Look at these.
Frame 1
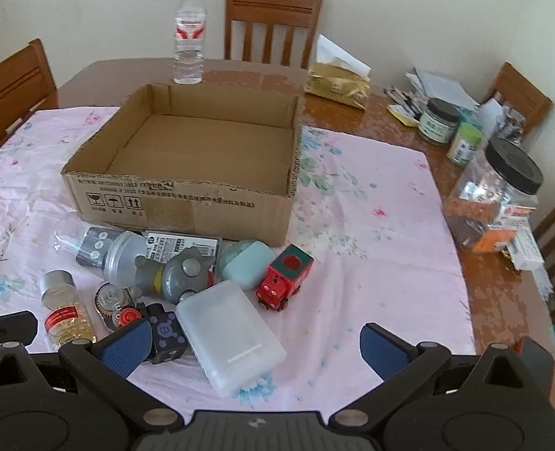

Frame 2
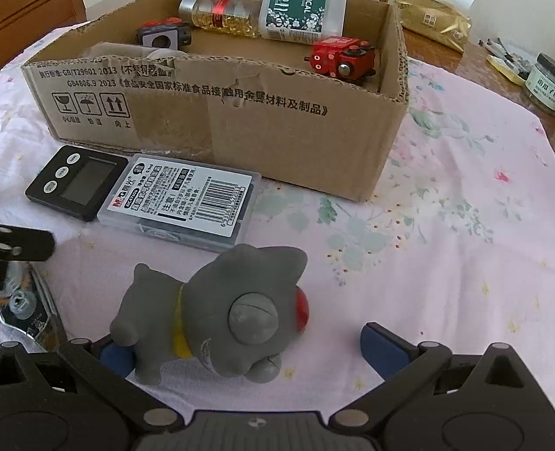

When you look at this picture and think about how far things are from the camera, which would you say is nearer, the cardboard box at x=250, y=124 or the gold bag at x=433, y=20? the cardboard box
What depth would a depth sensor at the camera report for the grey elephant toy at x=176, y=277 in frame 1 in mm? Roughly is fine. 265 mm
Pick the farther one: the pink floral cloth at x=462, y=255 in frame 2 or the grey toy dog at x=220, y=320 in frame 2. the pink floral cloth
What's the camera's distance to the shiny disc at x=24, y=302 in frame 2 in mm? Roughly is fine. 131 mm
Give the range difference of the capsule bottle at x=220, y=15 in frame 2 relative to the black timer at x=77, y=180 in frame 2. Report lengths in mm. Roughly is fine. 95 mm
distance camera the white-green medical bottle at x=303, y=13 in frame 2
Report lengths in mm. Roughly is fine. 265 mm
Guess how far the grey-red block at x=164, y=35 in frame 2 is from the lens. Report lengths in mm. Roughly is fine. 240 mm
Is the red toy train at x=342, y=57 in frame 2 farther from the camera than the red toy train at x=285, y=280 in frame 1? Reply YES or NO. NO
